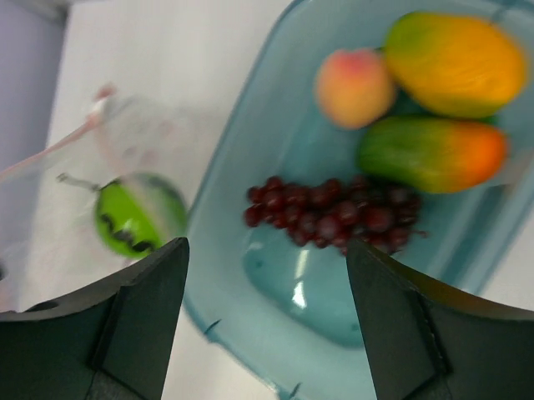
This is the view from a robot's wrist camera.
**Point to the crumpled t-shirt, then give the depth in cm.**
no crumpled t-shirt visible

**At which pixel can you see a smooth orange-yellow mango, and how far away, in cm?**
(455, 62), 23cm

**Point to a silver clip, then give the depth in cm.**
not visible

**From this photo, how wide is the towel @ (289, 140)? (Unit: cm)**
not in view

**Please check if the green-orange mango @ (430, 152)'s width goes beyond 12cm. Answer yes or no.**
no

